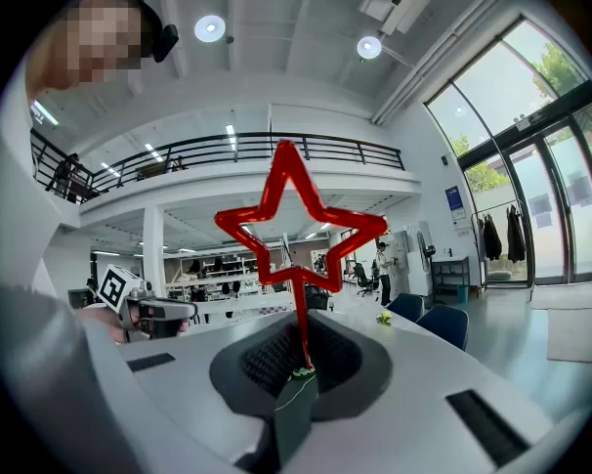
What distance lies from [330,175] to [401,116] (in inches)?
142.58

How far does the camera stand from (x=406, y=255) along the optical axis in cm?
339.6

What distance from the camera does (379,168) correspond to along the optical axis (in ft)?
9.487

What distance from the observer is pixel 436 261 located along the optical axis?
2783mm

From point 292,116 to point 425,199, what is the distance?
420.6cm

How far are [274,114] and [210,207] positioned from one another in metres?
2.886

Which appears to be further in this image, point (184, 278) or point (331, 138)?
point (331, 138)

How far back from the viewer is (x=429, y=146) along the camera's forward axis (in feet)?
8.614

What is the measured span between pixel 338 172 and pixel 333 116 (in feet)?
8.143

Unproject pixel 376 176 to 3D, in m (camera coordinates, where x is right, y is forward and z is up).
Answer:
(1.809, 2.920, 1.370)

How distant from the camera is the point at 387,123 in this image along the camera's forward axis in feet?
12.364

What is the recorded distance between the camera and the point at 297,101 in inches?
126.53

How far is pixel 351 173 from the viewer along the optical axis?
272.3 cm

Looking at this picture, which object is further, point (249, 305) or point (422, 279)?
point (422, 279)

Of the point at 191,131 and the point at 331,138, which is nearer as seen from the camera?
the point at 331,138

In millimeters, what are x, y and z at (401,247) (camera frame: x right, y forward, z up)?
(2918, 3519, -306)

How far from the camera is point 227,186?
7.450ft

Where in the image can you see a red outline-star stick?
(303, 317)
